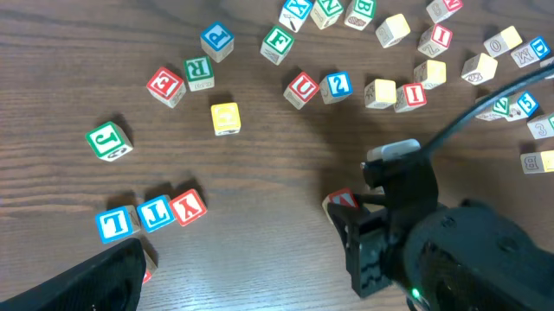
lens-to-plain cream wooden cube seen at [393, 29] distance: 38 cm
the yellow cube seen at [226, 117] breadth: 3 cm
the yellow block seen at [385, 85] depth (from camera): 37 cm
